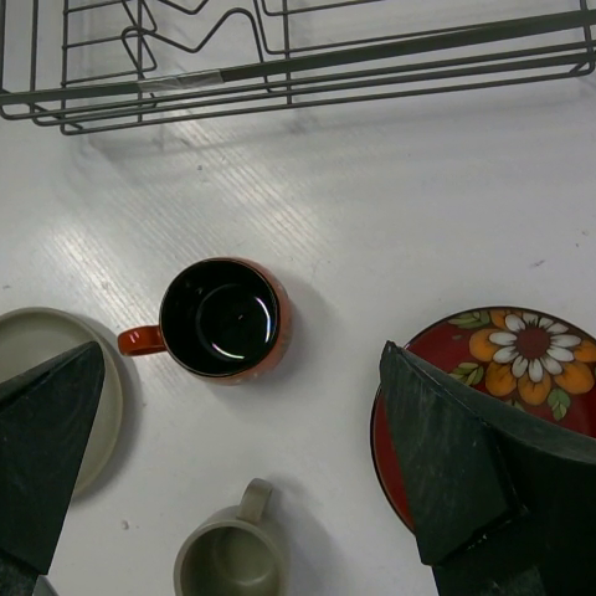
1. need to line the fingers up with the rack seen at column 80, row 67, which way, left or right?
left
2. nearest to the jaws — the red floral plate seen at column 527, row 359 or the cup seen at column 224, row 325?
cup
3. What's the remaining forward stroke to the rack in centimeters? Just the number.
31.2
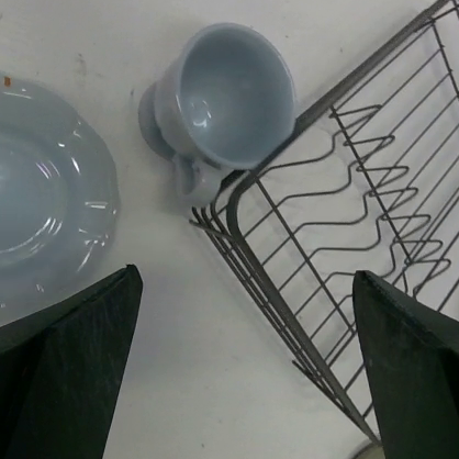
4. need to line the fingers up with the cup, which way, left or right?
left
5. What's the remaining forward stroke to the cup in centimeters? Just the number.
18.4
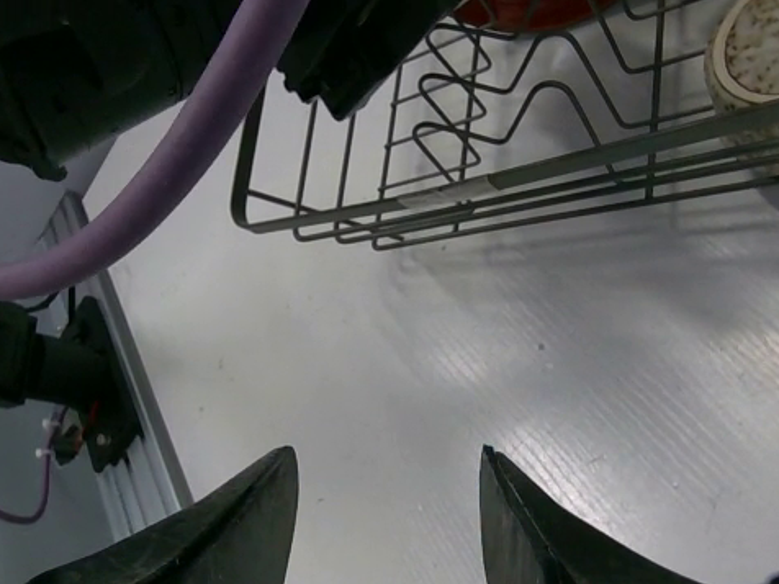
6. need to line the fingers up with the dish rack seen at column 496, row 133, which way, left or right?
right
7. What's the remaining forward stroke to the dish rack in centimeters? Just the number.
28.3
